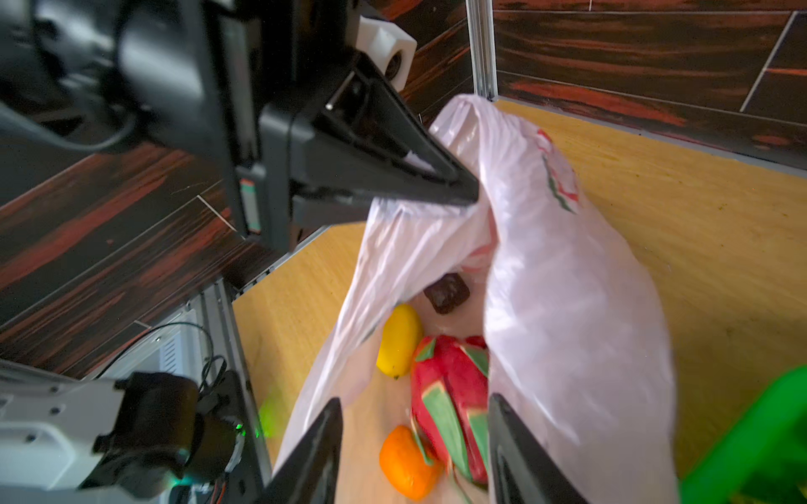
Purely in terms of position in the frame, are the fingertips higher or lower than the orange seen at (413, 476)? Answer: higher
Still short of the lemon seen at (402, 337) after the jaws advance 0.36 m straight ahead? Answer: nope
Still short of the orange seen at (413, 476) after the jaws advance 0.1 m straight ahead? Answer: nope
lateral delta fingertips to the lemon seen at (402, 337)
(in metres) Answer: left by 0.009 m
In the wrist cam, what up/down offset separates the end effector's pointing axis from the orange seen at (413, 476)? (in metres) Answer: down by 0.194 m
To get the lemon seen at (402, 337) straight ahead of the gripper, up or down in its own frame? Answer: down
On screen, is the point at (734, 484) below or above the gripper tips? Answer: below
